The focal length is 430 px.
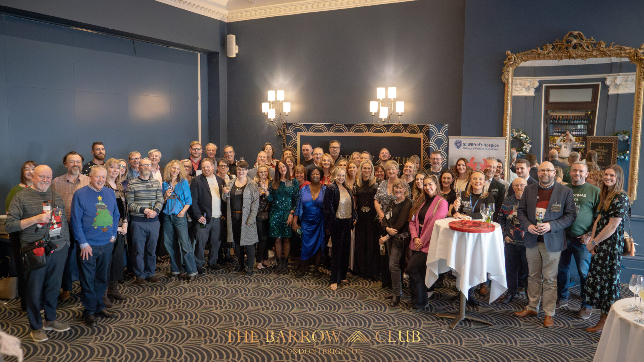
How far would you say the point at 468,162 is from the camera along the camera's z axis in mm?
5996

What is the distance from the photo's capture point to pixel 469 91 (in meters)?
6.72

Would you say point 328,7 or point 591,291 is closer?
point 591,291

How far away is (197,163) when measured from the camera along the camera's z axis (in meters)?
6.77

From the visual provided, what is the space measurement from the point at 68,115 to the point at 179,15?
276cm

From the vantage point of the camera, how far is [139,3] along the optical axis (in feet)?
24.1

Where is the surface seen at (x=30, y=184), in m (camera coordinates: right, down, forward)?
(-3.09, 0.04, 4.57)

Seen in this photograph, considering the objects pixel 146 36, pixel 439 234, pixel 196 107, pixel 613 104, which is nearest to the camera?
pixel 439 234

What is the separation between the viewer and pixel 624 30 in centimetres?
571

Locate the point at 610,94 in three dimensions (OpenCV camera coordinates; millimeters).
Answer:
(3889, -1167, 5816)

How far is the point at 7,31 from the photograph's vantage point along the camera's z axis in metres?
6.04

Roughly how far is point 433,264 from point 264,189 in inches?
95.8

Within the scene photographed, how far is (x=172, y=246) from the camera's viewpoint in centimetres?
528

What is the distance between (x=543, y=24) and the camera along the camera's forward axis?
6.11m

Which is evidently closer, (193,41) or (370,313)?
(370,313)

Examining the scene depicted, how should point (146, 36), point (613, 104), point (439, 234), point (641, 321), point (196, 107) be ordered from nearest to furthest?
point (641, 321) < point (439, 234) < point (613, 104) < point (146, 36) < point (196, 107)

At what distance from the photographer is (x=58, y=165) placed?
673 centimetres

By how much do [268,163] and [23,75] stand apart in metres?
3.75

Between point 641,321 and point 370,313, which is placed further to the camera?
point 370,313

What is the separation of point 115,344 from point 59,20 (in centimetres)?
517

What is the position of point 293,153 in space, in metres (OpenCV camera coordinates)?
(-0.47, -0.46, 7.14)

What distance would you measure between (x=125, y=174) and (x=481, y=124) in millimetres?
5116

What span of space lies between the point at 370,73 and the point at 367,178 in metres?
3.42
